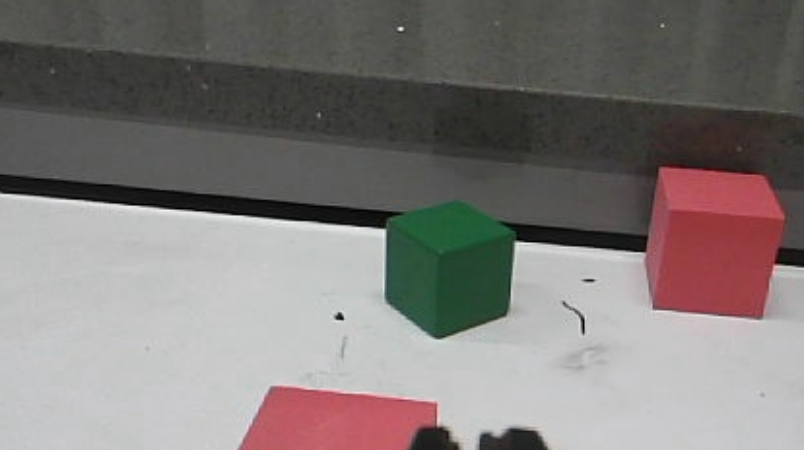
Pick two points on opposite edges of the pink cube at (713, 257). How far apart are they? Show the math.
Real size: about 7.9 cm
Edges: (708, 311), (721, 172)
Size in the image = sqrt((721 - 708)^2 + (311 - 172)^2) = 140 px
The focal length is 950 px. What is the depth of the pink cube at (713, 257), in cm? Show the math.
Distance = focal length * real size / size in the image = 950 * 7.9 / 140 = 53.6 cm
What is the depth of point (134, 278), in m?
0.51
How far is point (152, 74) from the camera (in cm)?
56.0
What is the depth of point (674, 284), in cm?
51.2
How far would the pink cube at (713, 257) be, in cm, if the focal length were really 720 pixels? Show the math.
Distance = focal length * real size / size in the image = 720 * 7.9 / 140 = 40.6 cm
